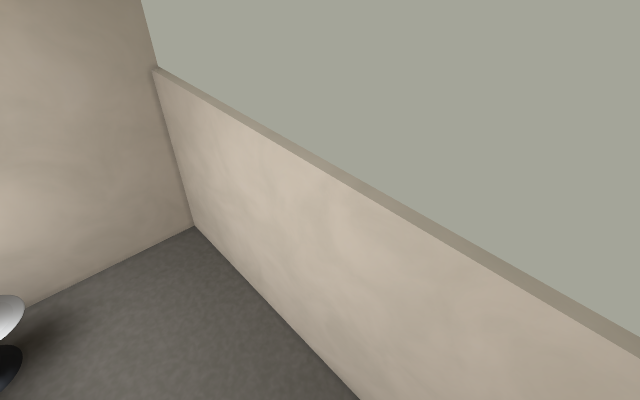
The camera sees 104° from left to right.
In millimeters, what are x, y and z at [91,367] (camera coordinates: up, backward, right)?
(-1083, -1628, -1478)

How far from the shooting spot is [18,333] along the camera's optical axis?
1.722 metres

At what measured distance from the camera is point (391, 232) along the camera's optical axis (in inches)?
34.67

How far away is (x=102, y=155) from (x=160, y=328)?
1298mm

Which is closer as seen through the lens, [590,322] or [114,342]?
[590,322]

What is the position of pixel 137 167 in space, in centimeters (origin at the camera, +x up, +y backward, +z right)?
(25.0, -193.9, -140.6)

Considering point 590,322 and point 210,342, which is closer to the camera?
point 590,322

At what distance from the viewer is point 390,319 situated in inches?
42.93

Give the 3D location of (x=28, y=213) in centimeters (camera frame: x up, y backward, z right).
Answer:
(-8.5, -159.3, -184.4)

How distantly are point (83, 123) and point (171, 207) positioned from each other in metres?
0.942

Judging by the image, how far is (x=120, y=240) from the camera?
2127 millimetres

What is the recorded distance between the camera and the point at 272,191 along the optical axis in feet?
4.272

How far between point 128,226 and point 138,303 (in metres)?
0.635

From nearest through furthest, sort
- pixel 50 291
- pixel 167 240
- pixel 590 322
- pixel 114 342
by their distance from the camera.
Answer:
pixel 590 322
pixel 114 342
pixel 50 291
pixel 167 240

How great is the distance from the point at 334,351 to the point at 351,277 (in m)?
0.777

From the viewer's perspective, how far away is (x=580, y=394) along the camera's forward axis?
67.6 cm

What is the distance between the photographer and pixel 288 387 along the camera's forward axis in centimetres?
167.1

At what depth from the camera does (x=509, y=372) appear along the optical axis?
79.7 centimetres

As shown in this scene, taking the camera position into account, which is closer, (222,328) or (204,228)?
(222,328)

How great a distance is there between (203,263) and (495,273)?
2.272m

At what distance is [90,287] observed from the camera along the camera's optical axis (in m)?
2.019

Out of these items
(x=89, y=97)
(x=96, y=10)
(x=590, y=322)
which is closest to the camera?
(x=590, y=322)

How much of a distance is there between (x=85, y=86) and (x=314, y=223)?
1.612 metres
